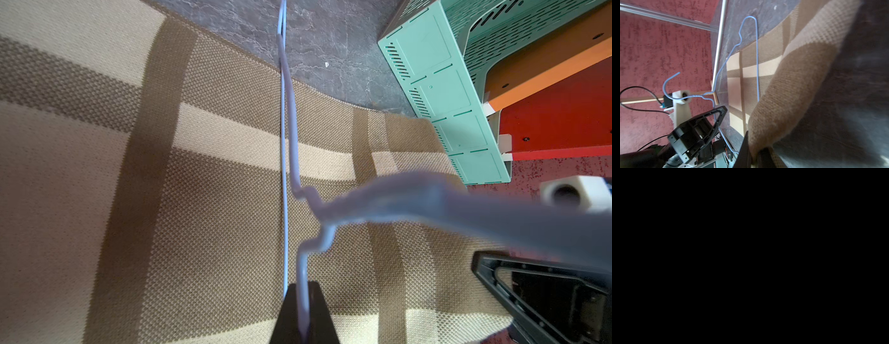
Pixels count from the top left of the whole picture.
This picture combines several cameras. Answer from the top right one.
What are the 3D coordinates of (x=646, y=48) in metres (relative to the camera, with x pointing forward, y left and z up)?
(0.592, 0.673, 0.200)

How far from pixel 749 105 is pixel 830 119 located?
0.691ft

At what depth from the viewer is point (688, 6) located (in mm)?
594

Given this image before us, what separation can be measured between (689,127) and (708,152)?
1.100 feet

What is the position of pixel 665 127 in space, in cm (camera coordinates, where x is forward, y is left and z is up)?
(63.9, 59.0, -28.4)

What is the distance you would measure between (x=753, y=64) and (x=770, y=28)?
94 millimetres

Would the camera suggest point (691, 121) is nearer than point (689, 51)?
Yes

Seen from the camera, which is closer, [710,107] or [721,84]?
[721,84]

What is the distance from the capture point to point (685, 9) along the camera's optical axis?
0.61 metres

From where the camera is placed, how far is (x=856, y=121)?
112mm

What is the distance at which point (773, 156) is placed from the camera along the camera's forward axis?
66 mm

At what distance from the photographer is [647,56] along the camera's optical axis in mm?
594

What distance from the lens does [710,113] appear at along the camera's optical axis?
223 mm

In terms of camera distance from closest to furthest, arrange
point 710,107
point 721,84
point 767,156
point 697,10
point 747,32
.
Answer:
point 767,156
point 747,32
point 721,84
point 697,10
point 710,107

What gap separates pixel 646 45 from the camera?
59.4cm

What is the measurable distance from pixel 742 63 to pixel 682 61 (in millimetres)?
617

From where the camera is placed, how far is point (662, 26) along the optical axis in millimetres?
638
